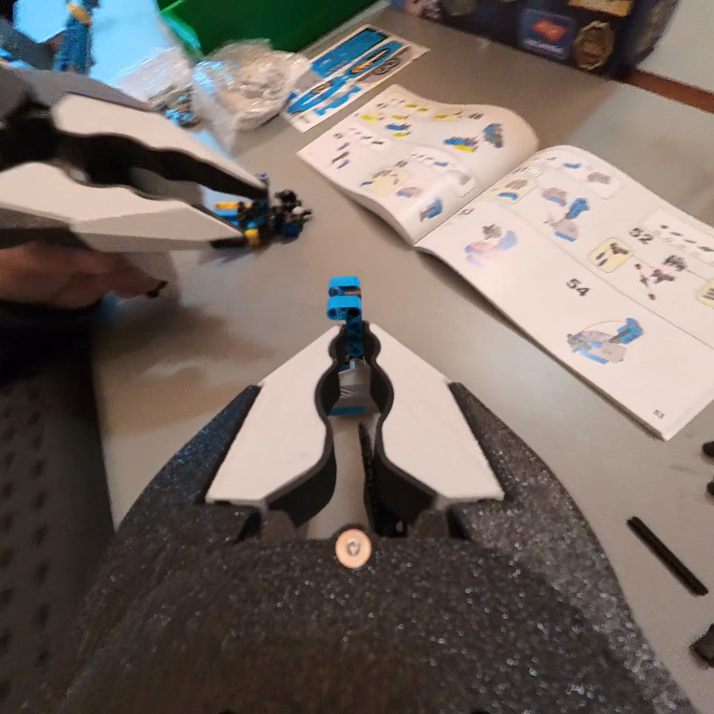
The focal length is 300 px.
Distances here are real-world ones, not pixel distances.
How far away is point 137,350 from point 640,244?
1.220 ft

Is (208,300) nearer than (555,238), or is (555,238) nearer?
(555,238)

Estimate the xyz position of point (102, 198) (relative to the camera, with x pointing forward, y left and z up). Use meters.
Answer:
(0.124, 0.105, 0.065)

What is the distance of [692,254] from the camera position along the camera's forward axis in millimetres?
178

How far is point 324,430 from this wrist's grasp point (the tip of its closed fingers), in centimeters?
8.1

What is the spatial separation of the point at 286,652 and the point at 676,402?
0.665ft

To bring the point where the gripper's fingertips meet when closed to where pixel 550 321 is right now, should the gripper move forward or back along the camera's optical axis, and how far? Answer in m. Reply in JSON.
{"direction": "forward", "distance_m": 0.028}

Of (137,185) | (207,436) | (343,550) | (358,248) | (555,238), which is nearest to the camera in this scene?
(343,550)

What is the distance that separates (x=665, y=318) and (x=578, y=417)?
7.7 centimetres

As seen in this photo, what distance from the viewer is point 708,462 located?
14.0 centimetres

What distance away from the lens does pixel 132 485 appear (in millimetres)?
203

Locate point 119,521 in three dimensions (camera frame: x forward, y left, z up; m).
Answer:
(0.194, 0.154, -0.106)

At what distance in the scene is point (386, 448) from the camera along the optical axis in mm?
74

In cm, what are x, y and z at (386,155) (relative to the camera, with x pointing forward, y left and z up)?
(26.9, -2.6, 18.1)

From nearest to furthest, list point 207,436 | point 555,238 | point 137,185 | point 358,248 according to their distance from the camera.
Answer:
point 207,436 → point 137,185 → point 555,238 → point 358,248

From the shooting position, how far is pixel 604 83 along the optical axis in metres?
0.25

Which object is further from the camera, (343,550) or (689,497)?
(689,497)

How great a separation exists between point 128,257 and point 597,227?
0.28m

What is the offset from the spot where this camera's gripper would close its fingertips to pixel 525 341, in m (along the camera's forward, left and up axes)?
(0.030, -0.103, -0.006)

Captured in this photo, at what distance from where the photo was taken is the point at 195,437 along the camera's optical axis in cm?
7.7

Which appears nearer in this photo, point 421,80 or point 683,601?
point 683,601

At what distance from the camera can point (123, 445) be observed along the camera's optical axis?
0.22 m

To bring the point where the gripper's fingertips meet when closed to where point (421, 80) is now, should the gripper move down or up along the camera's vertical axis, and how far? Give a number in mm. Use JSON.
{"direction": "up", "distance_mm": 276}

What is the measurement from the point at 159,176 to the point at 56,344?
19.5 cm

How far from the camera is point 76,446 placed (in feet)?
0.69

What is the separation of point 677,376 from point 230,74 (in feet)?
1.52

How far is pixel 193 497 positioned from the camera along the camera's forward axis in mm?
64
